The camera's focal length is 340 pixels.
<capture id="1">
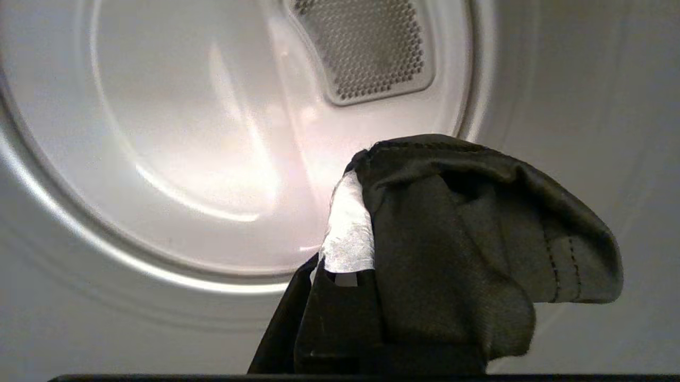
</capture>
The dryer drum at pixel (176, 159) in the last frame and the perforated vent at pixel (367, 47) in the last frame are 335 mm apart.
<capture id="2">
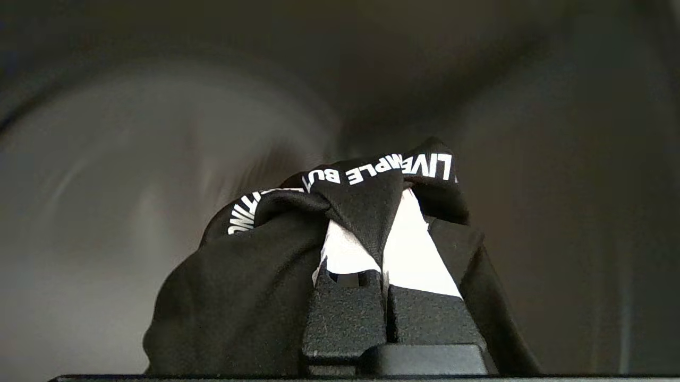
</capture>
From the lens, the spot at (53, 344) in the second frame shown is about 532 mm away.
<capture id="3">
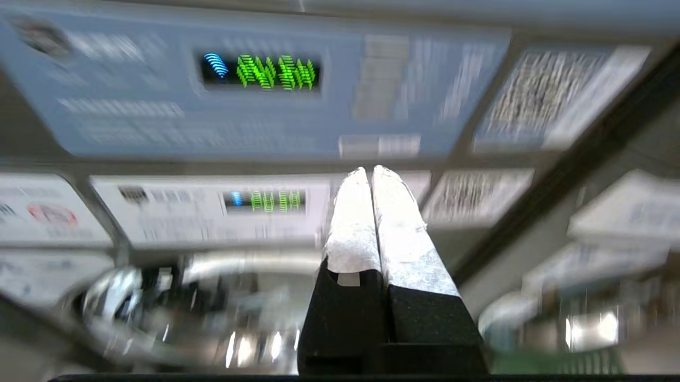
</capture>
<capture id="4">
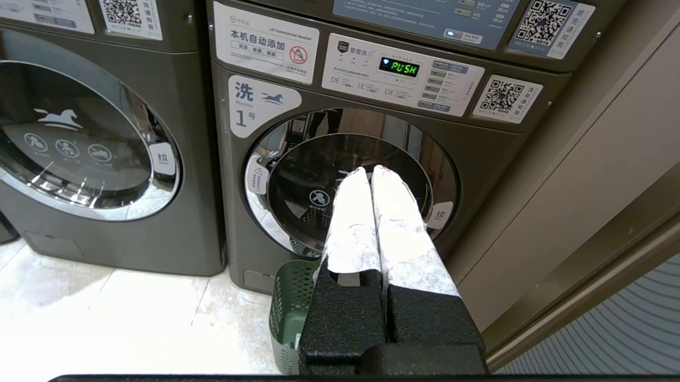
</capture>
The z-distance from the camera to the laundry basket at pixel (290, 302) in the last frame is 975 mm.
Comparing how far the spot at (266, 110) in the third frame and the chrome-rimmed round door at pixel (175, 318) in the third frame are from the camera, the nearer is the spot at (266, 110) in the third frame.
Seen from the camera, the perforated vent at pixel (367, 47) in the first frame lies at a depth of 503 mm.
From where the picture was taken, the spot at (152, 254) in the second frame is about 600 mm away.
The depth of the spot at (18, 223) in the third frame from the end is 513 mm.
